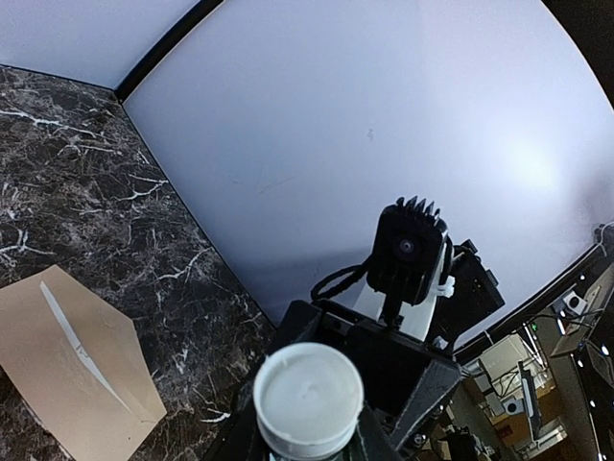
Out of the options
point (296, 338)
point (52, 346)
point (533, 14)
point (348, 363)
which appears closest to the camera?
point (348, 363)

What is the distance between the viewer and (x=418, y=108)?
0.60 m

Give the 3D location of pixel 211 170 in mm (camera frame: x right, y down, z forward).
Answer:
(-199, -139, 726)

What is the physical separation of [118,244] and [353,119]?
49.4 centimetres

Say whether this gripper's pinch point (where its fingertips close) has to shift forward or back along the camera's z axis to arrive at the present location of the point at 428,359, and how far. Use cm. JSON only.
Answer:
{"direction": "forward", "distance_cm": 7.1}

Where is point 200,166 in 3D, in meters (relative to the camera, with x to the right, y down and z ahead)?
(-0.227, -0.150, 0.730)

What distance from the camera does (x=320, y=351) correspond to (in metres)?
0.06

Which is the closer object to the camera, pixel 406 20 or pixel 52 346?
pixel 52 346

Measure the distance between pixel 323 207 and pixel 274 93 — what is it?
269mm

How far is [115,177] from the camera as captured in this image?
0.52 meters

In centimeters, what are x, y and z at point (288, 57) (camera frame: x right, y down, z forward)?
(-2.3, -37.8, 64.7)

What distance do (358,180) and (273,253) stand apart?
0.24 metres

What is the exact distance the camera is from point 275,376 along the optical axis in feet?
0.20

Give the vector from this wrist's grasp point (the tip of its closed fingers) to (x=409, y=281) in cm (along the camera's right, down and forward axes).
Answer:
(5.7, -2.7, 7.8)

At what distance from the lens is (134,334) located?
0.34 metres

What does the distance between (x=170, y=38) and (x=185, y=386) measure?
0.76 metres

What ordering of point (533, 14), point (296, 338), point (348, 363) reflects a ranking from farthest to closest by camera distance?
point (533, 14), point (296, 338), point (348, 363)

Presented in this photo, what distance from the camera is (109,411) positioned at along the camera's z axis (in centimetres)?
27.0

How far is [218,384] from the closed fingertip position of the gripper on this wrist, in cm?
40.2

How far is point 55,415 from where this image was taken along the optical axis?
217mm

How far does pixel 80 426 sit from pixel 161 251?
32.8 centimetres

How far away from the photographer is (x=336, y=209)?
0.68 meters

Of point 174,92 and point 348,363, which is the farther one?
point 174,92

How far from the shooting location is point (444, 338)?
0.760 ft

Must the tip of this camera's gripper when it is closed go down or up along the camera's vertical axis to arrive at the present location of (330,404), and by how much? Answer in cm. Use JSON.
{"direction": "up", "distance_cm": 1.9}

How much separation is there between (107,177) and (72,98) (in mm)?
210
